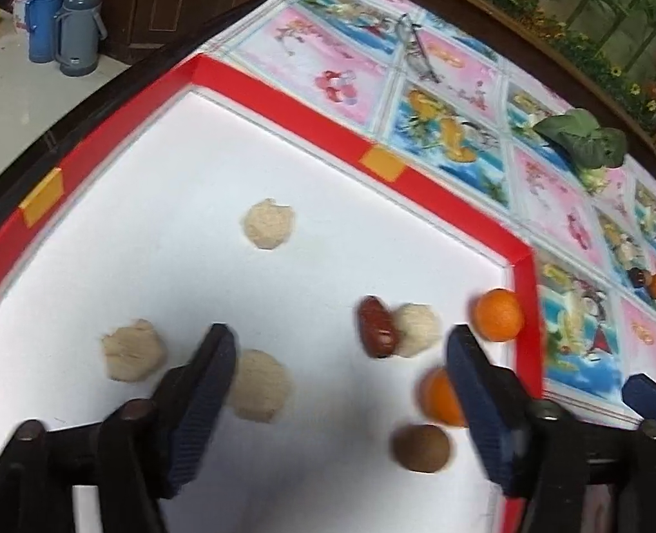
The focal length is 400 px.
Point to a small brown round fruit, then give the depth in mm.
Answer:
[423, 447], 148 mm

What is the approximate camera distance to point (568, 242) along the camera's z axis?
324mm

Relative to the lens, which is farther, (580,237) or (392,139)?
(580,237)

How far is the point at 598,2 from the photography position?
0.84 meters

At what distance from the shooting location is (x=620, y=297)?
318mm

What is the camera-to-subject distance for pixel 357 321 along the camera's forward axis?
18.1cm

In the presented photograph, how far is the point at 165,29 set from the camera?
1.14 metres

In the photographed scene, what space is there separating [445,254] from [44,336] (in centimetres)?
21.5

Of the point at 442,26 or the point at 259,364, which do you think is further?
the point at 442,26

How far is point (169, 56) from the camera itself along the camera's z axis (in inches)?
9.04

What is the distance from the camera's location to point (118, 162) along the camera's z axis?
169 millimetres

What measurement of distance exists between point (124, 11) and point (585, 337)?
57.93 inches

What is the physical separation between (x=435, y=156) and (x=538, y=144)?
0.697ft

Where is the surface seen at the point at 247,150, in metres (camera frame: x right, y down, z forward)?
(-0.044, -0.063, 0.209)

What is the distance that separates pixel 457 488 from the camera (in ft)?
0.52

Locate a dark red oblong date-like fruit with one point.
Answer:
(376, 327)

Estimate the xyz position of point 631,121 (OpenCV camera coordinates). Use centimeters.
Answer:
(107.0, -48.1, 102.5)

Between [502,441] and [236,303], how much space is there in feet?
0.39
